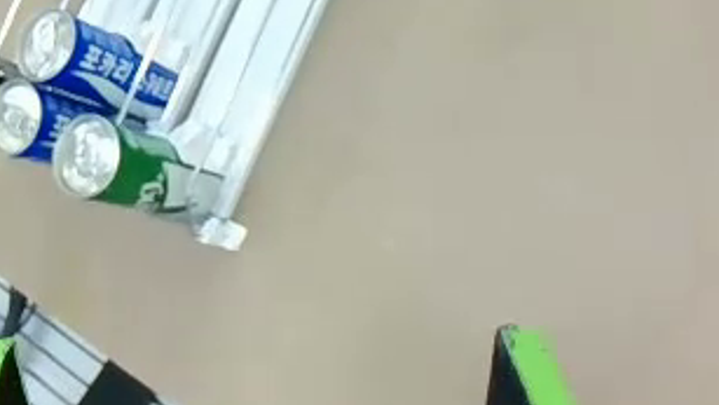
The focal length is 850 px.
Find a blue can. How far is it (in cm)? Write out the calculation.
Pixel: (24, 115)
Opposite edges: (14, 155), (41, 93)
Apparent size = sqrt((41 - 14)**2 + (155 - 93)**2) = 68 px
Actual size ~ 4.5 cm
Depth = focal length * actual size / apparent size = 850 * 4.5 / 68 = 56.2 cm
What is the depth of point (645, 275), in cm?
48.3
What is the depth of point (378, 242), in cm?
56.4
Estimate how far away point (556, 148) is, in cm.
52.6
